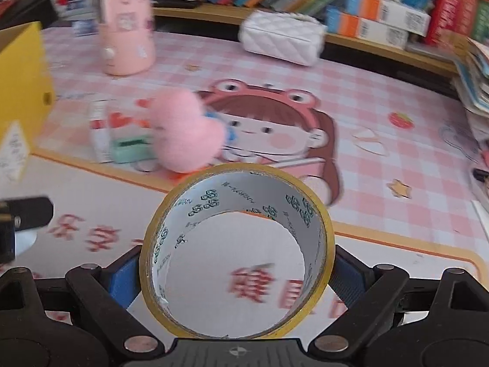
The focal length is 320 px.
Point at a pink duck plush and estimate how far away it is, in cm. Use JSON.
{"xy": [188, 137], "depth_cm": 24.8}
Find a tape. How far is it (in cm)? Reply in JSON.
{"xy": [251, 188], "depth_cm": 14.8}
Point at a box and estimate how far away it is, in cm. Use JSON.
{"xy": [388, 12], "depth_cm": 44.4}
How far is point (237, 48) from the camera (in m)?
0.507
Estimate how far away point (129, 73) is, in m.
0.429
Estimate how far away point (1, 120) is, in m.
0.240
